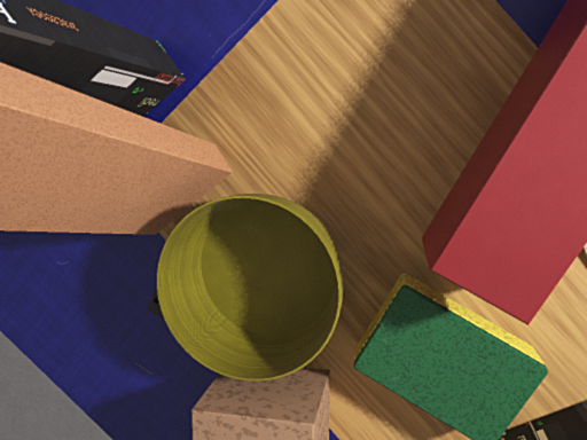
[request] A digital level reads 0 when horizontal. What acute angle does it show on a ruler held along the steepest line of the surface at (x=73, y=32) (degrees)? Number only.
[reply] 90
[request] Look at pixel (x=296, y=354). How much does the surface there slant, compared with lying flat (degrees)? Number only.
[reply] 85
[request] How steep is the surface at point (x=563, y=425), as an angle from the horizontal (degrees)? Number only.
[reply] 90
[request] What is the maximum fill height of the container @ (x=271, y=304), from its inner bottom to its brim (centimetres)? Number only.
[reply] 5.0
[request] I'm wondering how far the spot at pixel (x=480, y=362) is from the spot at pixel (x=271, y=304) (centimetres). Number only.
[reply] 13.3
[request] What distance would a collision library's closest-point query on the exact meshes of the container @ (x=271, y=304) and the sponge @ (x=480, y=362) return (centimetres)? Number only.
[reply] 2.2
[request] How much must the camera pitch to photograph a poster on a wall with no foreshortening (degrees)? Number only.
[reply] 75
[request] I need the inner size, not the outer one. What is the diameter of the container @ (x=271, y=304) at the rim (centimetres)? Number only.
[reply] 10.5
